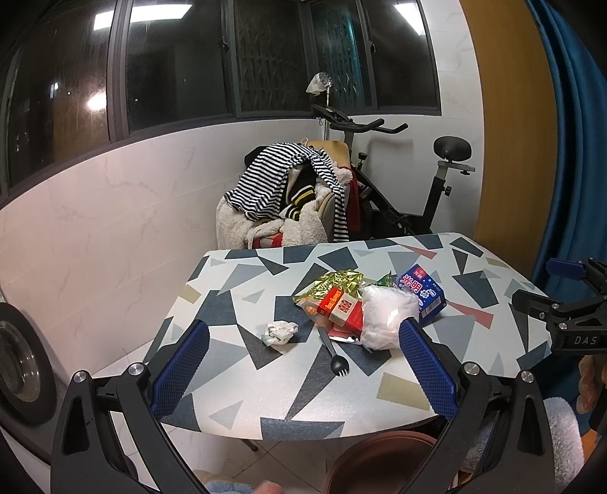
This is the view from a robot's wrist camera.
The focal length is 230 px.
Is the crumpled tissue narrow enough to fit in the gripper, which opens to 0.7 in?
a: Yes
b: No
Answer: b: No
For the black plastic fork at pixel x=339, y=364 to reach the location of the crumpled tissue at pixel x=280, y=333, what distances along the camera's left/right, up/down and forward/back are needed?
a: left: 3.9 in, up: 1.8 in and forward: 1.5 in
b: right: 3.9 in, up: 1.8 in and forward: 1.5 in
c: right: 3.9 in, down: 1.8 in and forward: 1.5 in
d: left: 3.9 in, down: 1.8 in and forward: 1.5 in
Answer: a: left: 3.9 in, up: 1.8 in and forward: 1.5 in
